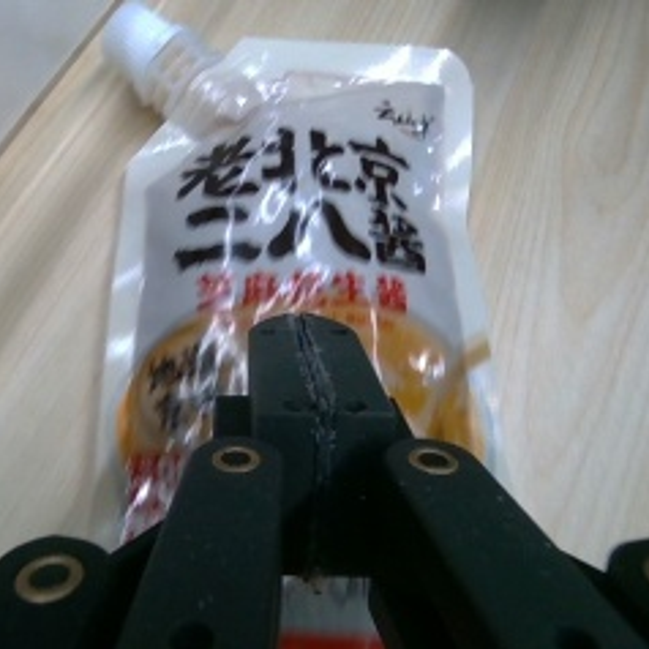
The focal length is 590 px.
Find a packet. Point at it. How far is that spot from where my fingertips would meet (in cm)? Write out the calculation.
Where the fingertips would meet: pixel (296, 367), depth ≈ 11.4 cm
Packet: pixel (298, 175), depth ≈ 13.6 cm
Forward = object depth − fingertip depth = 13.6 − 11.4 = 2.2 cm
Right of the fingertips ≈ 0.3 cm
Down from the fingertips ≈ -4.2 cm
Straight-line distance = √(forward² + right² + down²) = √(2.2² + 0.3² + (-4.2)²) = 4.8 cm
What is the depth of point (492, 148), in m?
0.17
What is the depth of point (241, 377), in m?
0.12
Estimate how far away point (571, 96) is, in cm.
18.1
